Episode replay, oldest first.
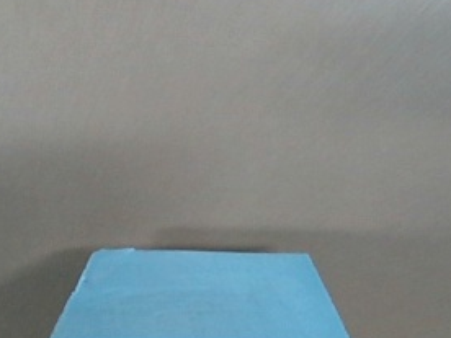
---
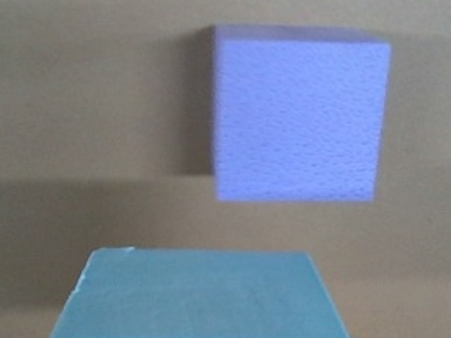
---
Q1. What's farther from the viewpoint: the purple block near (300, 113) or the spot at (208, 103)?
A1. It's the spot at (208, 103).

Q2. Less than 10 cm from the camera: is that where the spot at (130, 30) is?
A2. No

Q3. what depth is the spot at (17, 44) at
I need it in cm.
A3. About 27.0 cm.

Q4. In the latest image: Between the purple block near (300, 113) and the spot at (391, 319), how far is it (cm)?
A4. Looks like 15.5 cm.

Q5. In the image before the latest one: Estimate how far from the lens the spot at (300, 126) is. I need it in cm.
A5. Looks like 20.0 cm.

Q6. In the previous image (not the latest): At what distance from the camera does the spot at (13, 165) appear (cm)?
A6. 19.5 cm.

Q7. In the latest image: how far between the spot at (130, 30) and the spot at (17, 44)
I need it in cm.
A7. Around 4.7 cm.

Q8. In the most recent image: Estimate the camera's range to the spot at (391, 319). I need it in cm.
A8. About 32.4 cm.

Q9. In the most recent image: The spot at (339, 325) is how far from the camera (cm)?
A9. Its depth is about 13.1 cm.

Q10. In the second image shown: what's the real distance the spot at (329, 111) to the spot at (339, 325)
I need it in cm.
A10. Looks like 10.6 cm.

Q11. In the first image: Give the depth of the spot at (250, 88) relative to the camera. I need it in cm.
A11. Looks like 19.7 cm.

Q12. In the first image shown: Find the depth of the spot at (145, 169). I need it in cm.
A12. The depth is 19.8 cm.

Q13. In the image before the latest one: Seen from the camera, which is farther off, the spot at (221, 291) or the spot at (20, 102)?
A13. The spot at (20, 102) lies farther out.

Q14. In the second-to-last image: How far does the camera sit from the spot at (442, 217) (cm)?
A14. 20.9 cm or so.

